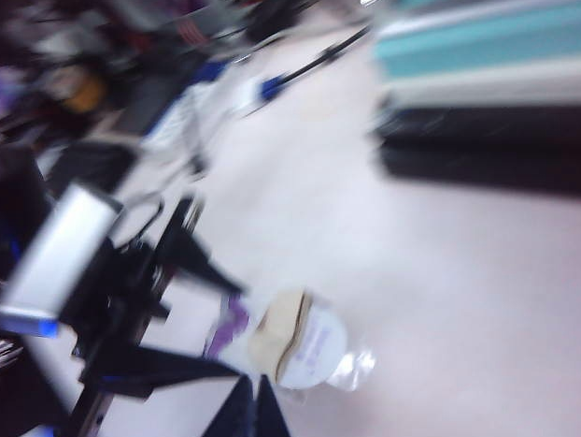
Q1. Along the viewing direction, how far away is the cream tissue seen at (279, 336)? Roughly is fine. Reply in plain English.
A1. Around 0.22 m.

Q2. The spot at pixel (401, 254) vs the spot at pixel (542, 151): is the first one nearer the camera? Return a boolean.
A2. false

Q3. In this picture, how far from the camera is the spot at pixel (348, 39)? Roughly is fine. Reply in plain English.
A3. Roughly 0.51 m from the viewpoint.

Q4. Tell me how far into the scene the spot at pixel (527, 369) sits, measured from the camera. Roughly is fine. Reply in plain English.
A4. 0.22 m, roughly.

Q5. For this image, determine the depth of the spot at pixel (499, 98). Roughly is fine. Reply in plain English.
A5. Maybe 0.26 m.

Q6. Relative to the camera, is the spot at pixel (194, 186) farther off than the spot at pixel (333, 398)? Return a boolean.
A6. true

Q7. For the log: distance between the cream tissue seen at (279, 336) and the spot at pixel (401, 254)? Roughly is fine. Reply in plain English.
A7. About 0.13 m.

